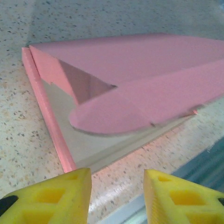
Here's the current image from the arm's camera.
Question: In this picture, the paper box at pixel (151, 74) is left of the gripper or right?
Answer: right

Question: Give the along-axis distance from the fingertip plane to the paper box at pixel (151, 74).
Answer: around 25 mm

